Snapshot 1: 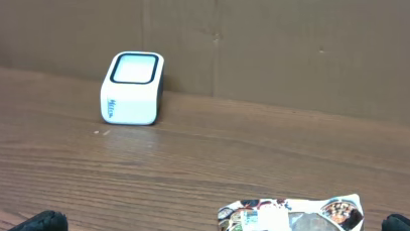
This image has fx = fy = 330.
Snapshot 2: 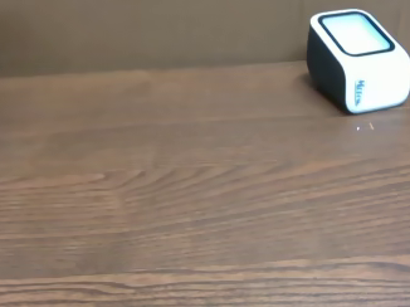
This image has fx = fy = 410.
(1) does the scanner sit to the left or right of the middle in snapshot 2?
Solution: Right
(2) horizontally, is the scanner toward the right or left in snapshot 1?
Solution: Left
